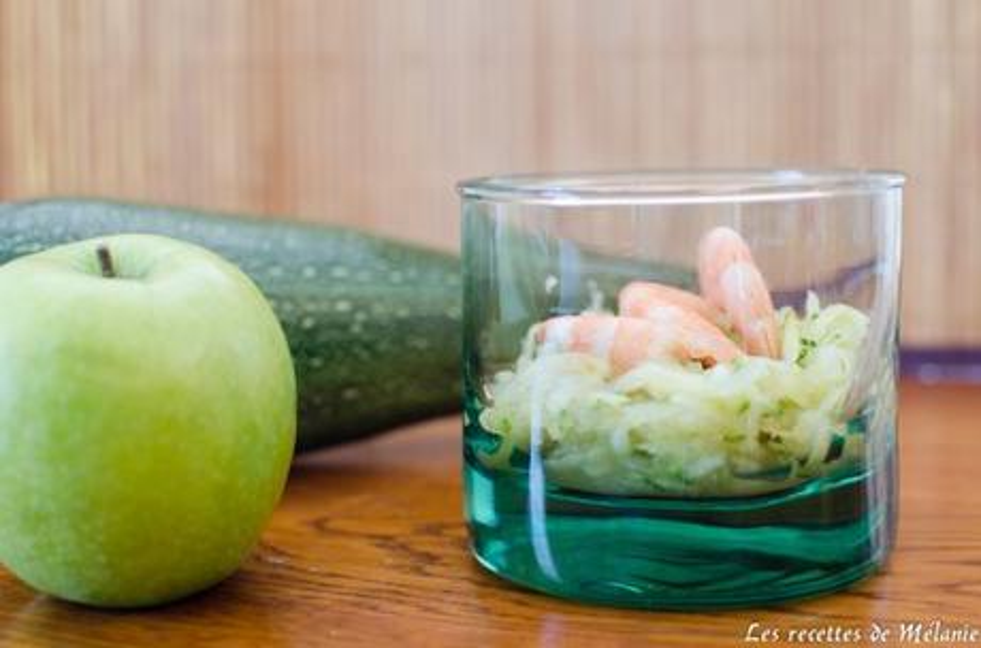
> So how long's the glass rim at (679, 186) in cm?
8.6
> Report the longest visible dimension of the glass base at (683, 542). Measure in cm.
7.6
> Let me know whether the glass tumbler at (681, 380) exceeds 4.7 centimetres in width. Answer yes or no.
yes
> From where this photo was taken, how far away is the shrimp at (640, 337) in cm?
39.9
